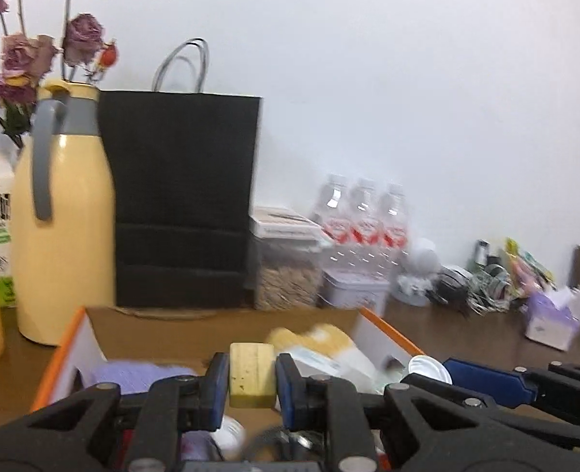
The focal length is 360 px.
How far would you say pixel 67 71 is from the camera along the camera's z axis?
389 mm

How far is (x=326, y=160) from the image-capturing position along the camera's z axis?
0.661 metres

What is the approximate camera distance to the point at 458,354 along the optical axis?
49.0 centimetres

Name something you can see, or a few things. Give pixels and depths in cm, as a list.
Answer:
- tissue pack [556, 322]: 53.3 cm
- small pale yellow block [251, 371]: 12.4 cm
- black paper bag [183, 196]: 50.5 cm
- orange cardboard box [67, 352]: 24.2 cm
- yellow thermos jug [62, 240]: 33.9 cm
- white cap [427, 369]: 17.9 cm

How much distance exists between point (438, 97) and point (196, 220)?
56.2 cm

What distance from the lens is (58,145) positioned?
13.00 inches

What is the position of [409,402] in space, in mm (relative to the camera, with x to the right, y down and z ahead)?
(33, 43, 85)

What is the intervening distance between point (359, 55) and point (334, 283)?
1.423ft

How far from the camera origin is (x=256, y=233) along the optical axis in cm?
48.9

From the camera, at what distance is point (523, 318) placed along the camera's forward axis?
67.6cm

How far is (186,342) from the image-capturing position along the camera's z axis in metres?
0.367

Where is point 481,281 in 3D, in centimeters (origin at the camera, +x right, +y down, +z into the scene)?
(43.0, 9.1, 72.2)

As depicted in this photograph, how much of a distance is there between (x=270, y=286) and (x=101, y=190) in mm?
285

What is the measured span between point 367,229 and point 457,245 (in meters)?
0.279

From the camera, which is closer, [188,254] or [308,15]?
[188,254]

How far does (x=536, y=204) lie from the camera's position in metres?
0.821

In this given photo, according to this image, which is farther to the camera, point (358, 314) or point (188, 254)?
point (188, 254)

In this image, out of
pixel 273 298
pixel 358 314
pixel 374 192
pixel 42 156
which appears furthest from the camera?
pixel 374 192
